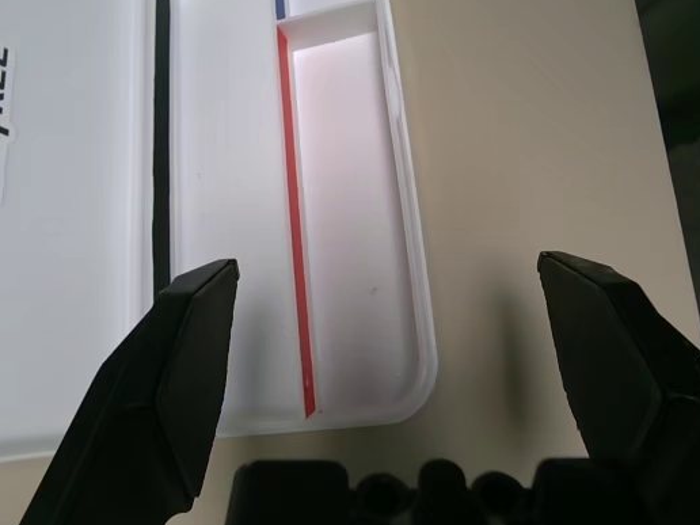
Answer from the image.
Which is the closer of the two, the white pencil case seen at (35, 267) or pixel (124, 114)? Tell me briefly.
The white pencil case seen at (35, 267), by the look of it.
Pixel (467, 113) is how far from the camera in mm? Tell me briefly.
Approximately 181 mm.
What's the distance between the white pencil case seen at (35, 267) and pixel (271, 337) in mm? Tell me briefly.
Somewhere around 74 mm.
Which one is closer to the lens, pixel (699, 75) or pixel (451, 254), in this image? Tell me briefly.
Going with pixel (451, 254).
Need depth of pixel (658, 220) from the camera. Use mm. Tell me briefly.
Estimated at 161 mm.
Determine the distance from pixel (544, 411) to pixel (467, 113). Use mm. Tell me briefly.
Around 99 mm, point to point.
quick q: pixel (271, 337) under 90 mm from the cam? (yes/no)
No
